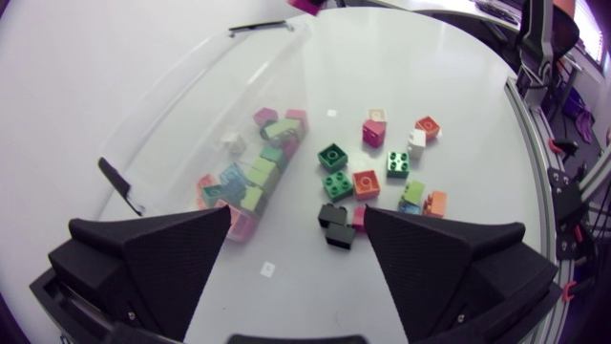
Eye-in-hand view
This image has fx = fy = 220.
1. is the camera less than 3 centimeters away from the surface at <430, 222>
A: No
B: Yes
A
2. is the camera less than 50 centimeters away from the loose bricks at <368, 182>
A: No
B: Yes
B
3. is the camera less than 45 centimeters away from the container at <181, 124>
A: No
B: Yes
B
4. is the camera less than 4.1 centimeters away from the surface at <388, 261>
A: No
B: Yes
A
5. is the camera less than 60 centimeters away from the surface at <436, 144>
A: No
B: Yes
B
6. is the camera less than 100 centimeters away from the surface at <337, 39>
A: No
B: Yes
B
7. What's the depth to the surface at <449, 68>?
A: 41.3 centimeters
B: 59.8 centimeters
A
